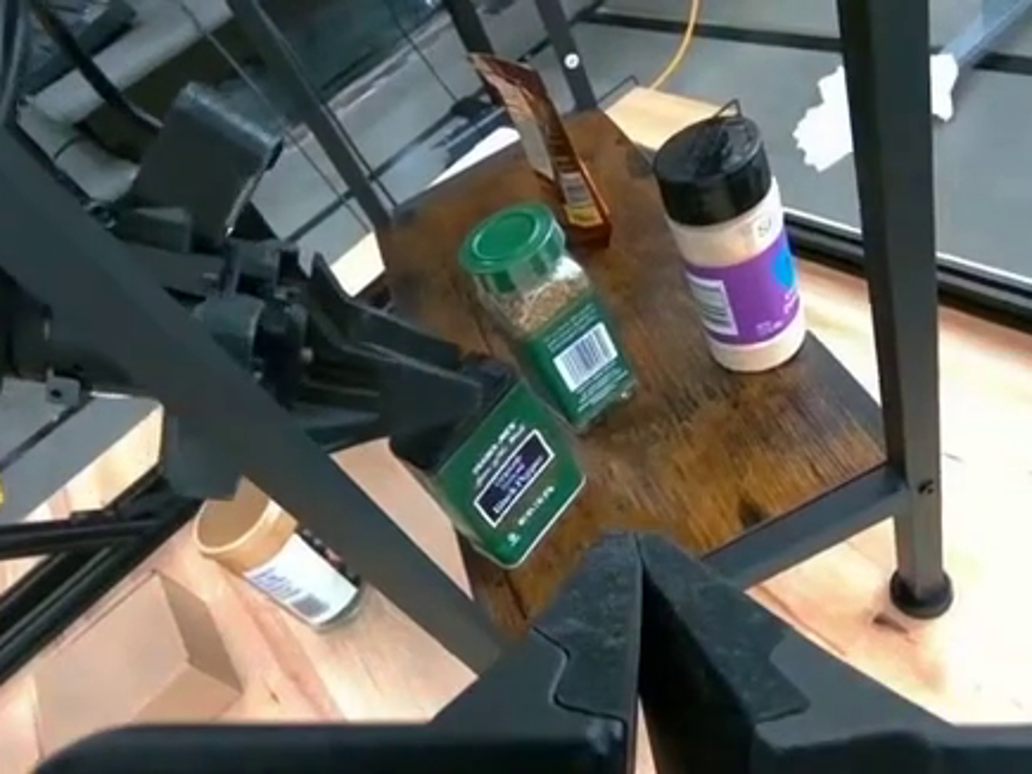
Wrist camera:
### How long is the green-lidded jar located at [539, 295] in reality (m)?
Maybe 0.108 m.

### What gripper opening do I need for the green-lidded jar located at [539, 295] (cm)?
Around 4.2 cm, I'd say.

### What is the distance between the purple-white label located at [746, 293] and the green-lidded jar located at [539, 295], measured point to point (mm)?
Around 92 mm.

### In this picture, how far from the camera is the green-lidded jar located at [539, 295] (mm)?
Maybe 334 mm.

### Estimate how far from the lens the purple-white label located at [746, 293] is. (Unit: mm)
The depth is 341 mm.

